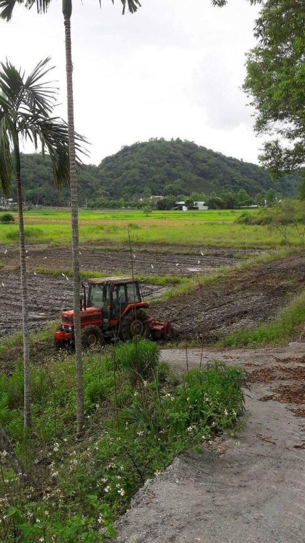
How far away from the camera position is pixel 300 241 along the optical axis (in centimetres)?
4167

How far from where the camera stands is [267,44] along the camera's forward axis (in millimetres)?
12828

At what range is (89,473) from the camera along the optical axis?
19.3 ft

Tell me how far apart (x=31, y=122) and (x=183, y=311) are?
12.7 meters

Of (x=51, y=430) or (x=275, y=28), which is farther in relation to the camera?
(x=275, y=28)

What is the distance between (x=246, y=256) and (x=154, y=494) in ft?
107

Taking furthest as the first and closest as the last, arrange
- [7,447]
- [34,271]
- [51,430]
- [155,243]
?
[155,243] > [34,271] > [51,430] > [7,447]

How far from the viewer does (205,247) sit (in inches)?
1692

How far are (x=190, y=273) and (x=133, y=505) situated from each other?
80.3 feet

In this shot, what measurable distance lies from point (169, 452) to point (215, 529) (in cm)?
148

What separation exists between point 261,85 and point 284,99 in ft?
4.42

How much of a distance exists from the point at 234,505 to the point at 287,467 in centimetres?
104

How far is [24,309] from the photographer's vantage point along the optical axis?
8.04m

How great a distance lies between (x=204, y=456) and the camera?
237 inches

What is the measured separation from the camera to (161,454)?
235 inches

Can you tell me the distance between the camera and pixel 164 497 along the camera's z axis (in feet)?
17.0

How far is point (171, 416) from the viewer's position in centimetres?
647

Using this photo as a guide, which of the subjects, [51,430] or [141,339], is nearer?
[51,430]

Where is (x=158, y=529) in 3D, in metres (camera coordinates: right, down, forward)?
(0.05, 2.34, 4.66)

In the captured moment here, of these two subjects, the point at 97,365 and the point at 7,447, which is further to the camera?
the point at 97,365

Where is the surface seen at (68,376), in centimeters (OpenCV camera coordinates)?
(-173, 217, 1056)

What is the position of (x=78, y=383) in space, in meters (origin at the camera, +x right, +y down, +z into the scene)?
(-1.08, 1.63, 7.42)

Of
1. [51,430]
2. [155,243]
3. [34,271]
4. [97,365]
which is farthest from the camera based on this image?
[155,243]
